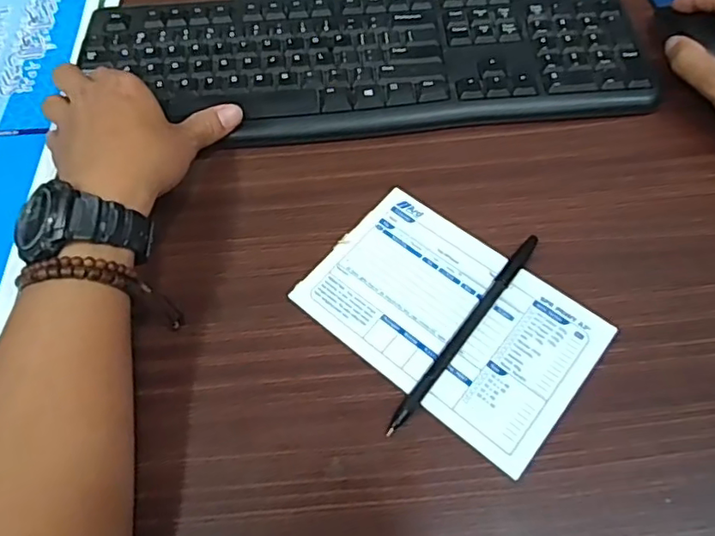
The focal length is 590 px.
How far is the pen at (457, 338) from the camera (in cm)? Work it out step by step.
Opposite edges: (536, 236), (386, 435)
Real size across the line of sight ≈ 14.5 cm
Apparent size = √((536 - 386)² + (435 - 236)²) = 249 px
Depth = focal length · real size / apparent size = 590 · 14.5 / 249 = 34.4 cm
